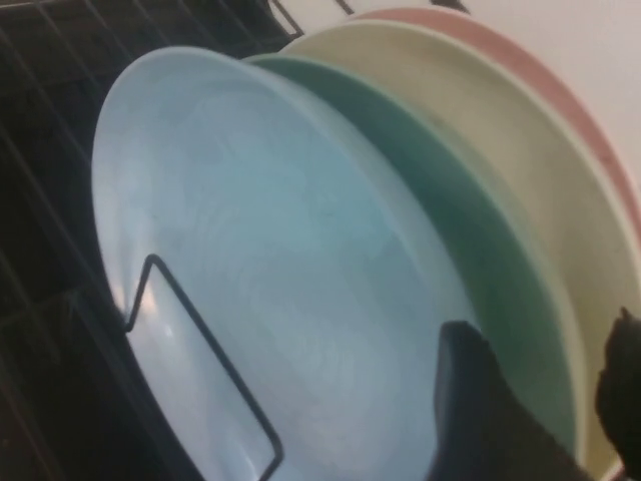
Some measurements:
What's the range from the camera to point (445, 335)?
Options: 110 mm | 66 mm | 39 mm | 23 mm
110 mm
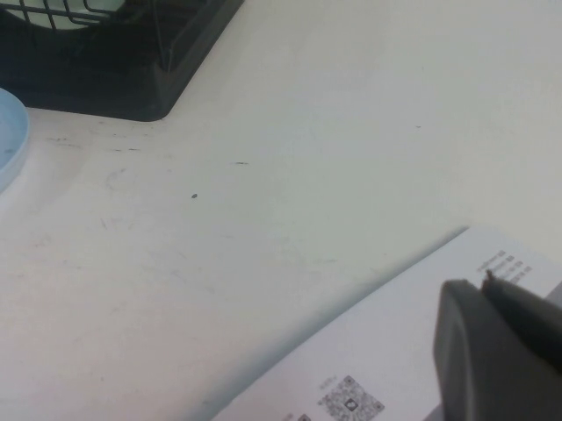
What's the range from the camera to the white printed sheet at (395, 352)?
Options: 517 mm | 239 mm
239 mm
